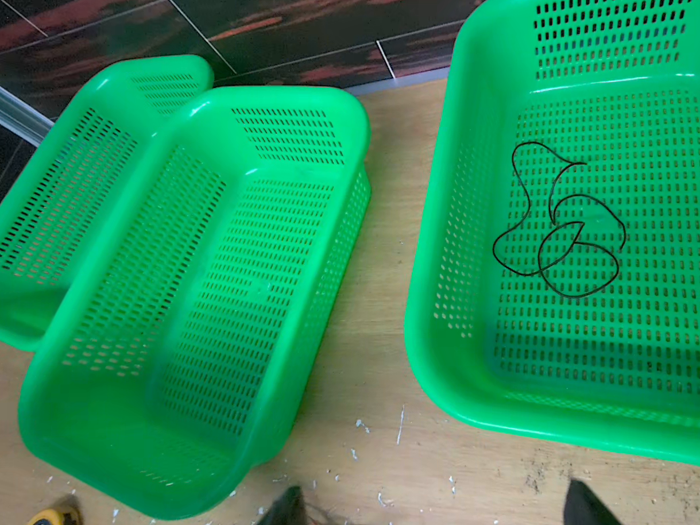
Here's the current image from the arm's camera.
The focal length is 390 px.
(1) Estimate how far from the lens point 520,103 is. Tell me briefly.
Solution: The camera sees point 520,103 at a depth of 15.7 inches.
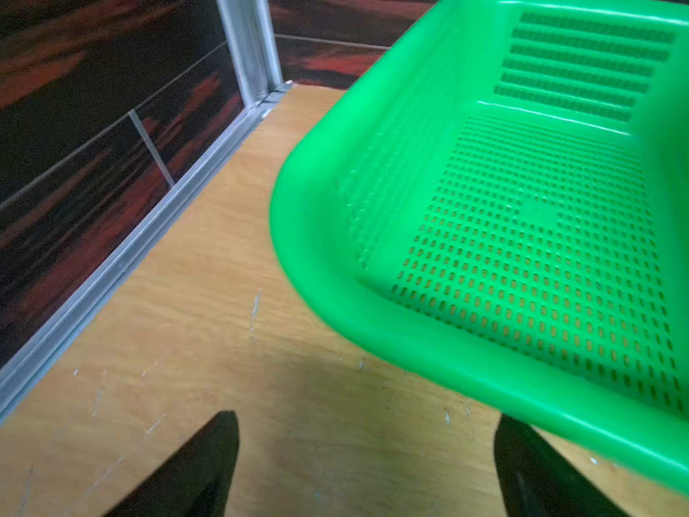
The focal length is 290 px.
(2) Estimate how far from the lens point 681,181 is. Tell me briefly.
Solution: The camera sees point 681,181 at a depth of 8.8 inches.
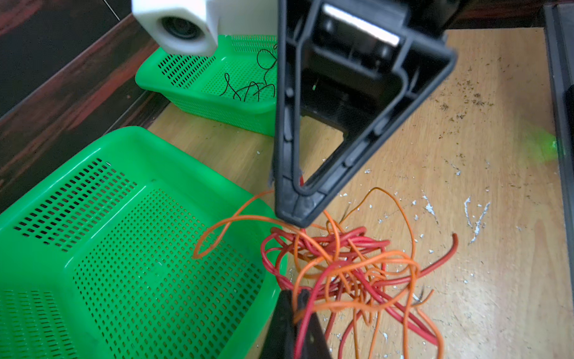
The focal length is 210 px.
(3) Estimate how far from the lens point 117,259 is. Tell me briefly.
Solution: The camera sees point 117,259 at a depth of 12.3 inches.
